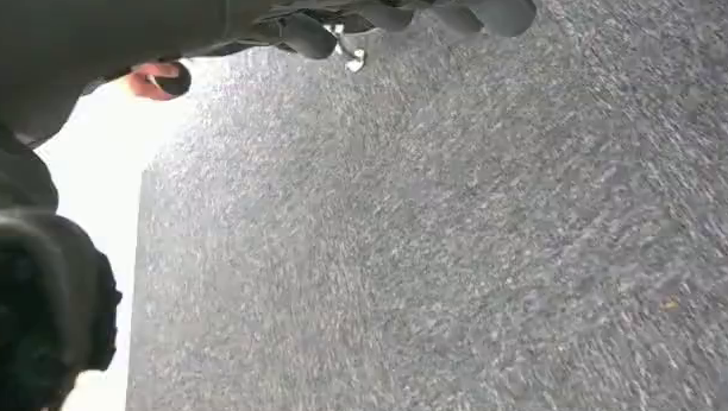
Q1. the point at x=457, y=177 vs the grey carpet at pixel x=518, y=271, which is further away
A1. the point at x=457, y=177

Q2. Checking: how far is the point at x=597, y=246 from my camera right now? Report lengths in inches.
A2. 23.9 inches

Q3. Find the distance between the point at x=614, y=408 and the camera. Report lengths in inches.
A3. 21.9 inches

Q4. How far away does the point at x=321, y=310 sit from the point where this was shot? Report lengths in inches.
A4. 41.1 inches

Q5. Range to the point at x=557, y=337? Report lengths in inches.
A5. 24.7 inches

Q6. Which is farther away in this picture, the point at x=493, y=56 or the point at x=131, y=288?
A6. the point at x=131, y=288

Q7. how far between the point at x=321, y=310 and the point at x=614, y=408
Report lengths in inches.
A7. 24.1 inches

Q8. distance from the grey carpet at pixel x=518, y=271 to the point at x=457, y=177? Report lengths in inches.
A8. 7.8 inches

